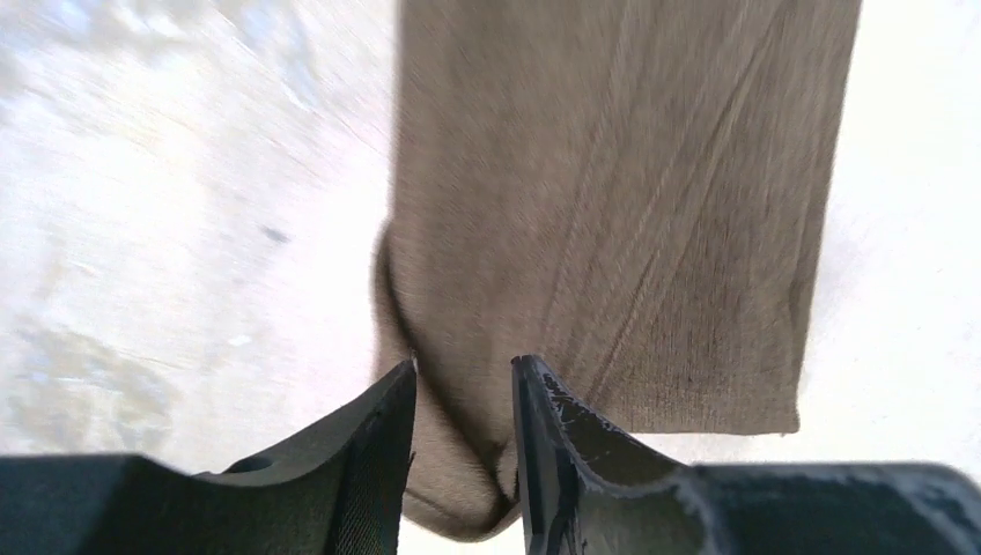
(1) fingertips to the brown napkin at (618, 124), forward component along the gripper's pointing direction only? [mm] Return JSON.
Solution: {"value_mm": 73}
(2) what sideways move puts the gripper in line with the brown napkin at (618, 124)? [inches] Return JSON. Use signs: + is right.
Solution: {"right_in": 1.9}
